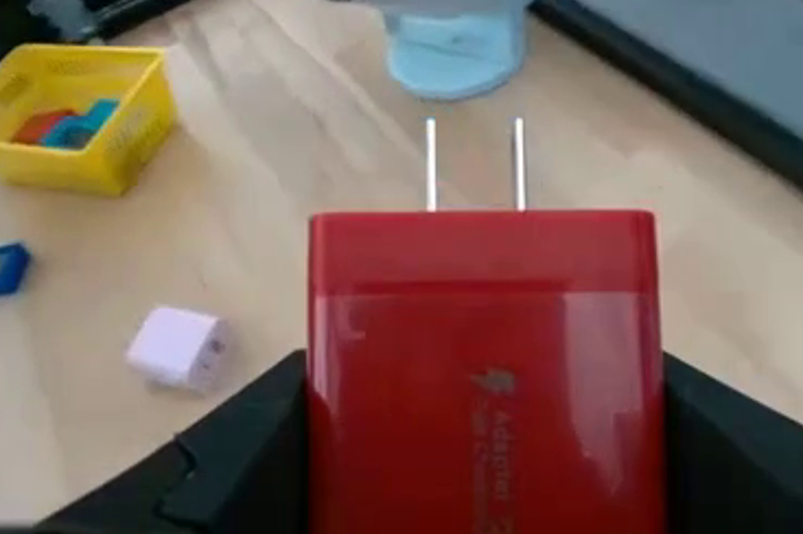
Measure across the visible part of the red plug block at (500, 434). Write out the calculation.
True span ≈ 4.4 cm
Opposite edges: (309, 434), (664, 434)
Apparent span = 664 − 309 = 355 px
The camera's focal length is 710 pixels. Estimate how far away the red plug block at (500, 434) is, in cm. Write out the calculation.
Distance from the camera = focal length × true span / apparent span = 710 × 4.4 / 355 = 8.8 cm
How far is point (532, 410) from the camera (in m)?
0.085
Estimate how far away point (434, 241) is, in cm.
9.0
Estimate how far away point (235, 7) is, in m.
0.670
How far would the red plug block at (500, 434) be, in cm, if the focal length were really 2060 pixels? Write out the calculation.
Distance from the camera = focal length × true span / apparent span = 2060 × 4.4 / 355 = 25.5 cm
